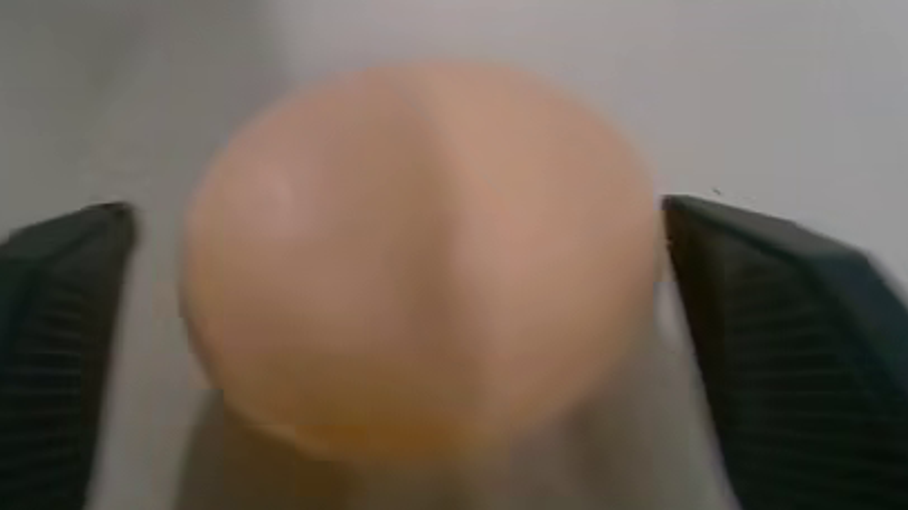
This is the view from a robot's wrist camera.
Question: Find a loose egg. Give the pixel, then the depth in centimeters. It may not be in the frame, in which case answer 'n/a'.
Answer: (426, 251), 8.5 centimetres

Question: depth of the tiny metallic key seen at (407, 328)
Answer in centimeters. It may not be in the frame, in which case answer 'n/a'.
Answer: n/a

